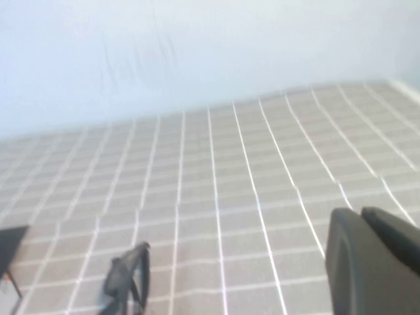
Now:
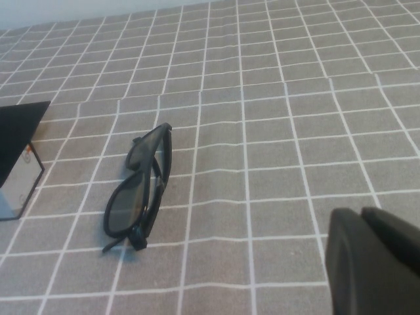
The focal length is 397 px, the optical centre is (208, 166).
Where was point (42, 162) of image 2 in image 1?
[20, 289]
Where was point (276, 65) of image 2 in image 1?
[248, 176]
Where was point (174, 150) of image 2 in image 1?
[152, 270]
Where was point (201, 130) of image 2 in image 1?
[179, 247]
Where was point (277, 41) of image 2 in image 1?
[247, 150]
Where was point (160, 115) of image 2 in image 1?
[138, 231]
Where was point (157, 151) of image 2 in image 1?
[135, 272]
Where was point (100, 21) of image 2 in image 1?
[81, 133]
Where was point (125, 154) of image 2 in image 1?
[103, 277]
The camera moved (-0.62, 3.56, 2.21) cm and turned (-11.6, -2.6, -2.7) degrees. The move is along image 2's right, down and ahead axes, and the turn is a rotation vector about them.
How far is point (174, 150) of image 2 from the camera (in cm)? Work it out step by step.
In image 1: (152, 270)
Lens distortion: small
Corrected for the turn = (152, 270) rotated by (11.6, 2.6, 2.7) degrees = (169, 185)
Shift in y = 185 - 150 = 35 px
Pixels from centre = 185 - 166 = 19 px
Depth = (focal length * move down - pixels from centre * move ahead) / shift = (397 * 3.56 - 19 * 2.21) / 35 = (1413.32 - 41.99) / 35 = 1371.33 / 35 = 39.2 cm
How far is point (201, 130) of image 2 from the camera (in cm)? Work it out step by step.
In image 1: (179, 247)
Lens distortion: small
Corrected for the turn = (179, 247) rotated by (11.6, 2.6, 2.7) degrees = (196, 164)
Shift in y = 164 - 130 = 34 px
Pixels from centre = 164 - 166 = -2 px
Depth = (focal length * move down - pixels from centre * move ahead) / shift = (397 * 3.56 - (-2) * 2.21) / 34 = (1413.32 - (-4.42)) / 34 = 1417.74 / 34 = 41.7 cm
